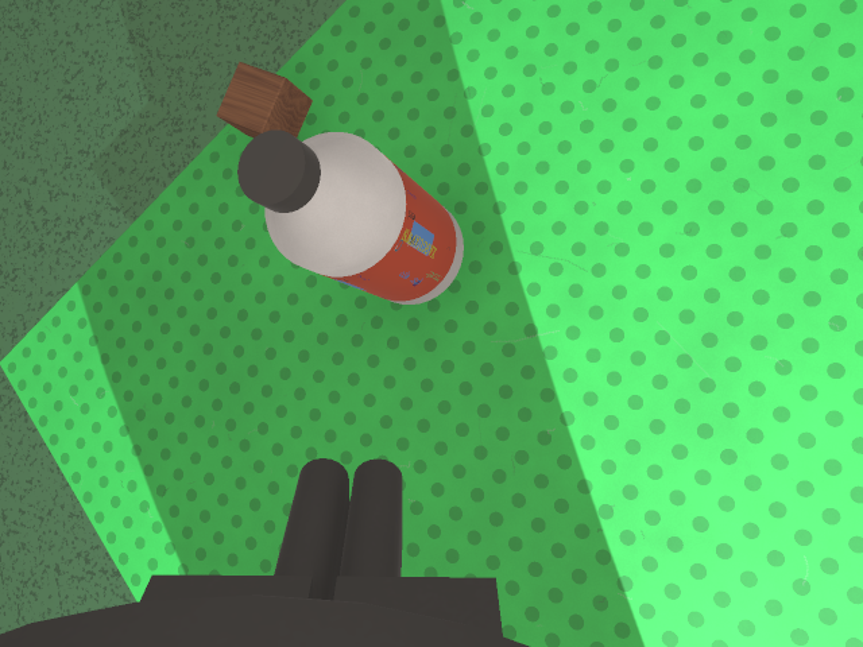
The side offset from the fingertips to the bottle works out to 1.9 centimetres left.
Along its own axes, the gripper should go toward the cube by 8.5 centimetres left and 1.1 centimetres up.
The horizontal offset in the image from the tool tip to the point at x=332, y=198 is 2.7 centimetres left.
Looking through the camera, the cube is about 43.8 centimetres away.
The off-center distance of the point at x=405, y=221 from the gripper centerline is 0.2 centimetres right.
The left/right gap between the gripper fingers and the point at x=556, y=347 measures 8.3 centimetres right.
